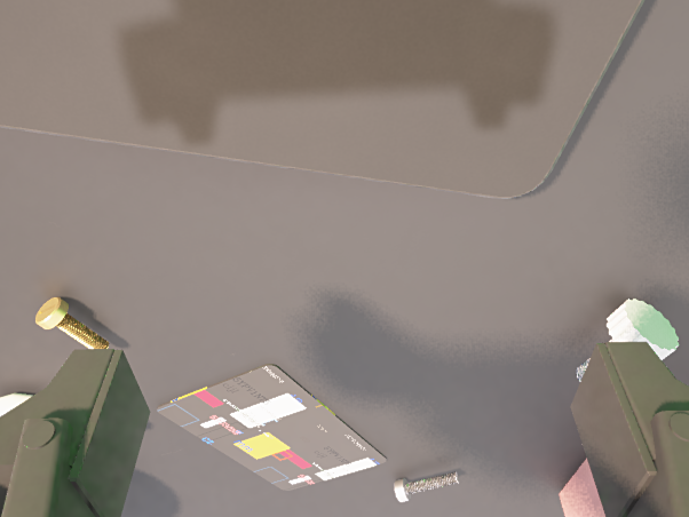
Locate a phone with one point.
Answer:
[311, 71]

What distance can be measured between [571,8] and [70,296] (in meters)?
0.15

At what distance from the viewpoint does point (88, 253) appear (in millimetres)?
164

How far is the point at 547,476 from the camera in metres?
0.27

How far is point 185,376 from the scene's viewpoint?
0.679ft

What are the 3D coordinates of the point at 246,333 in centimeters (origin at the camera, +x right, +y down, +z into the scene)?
(-3.2, 2.4, 19.1)

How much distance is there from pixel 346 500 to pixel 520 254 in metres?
0.17

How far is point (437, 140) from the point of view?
13.1 centimetres

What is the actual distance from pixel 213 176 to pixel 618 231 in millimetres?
110

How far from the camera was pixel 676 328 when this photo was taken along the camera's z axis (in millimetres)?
195

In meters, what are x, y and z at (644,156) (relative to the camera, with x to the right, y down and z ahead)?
(0.074, -0.025, 0.145)

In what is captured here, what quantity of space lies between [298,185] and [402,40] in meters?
0.05

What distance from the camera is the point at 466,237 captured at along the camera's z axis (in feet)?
0.54

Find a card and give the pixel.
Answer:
(272, 428)

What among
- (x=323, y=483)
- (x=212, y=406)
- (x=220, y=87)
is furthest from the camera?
(x=323, y=483)

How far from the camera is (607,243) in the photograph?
16.6 centimetres

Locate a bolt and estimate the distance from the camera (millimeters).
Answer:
[68,324], 175 millimeters

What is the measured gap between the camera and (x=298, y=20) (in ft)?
0.36

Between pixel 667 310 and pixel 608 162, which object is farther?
pixel 667 310

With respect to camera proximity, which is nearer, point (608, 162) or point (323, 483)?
point (608, 162)
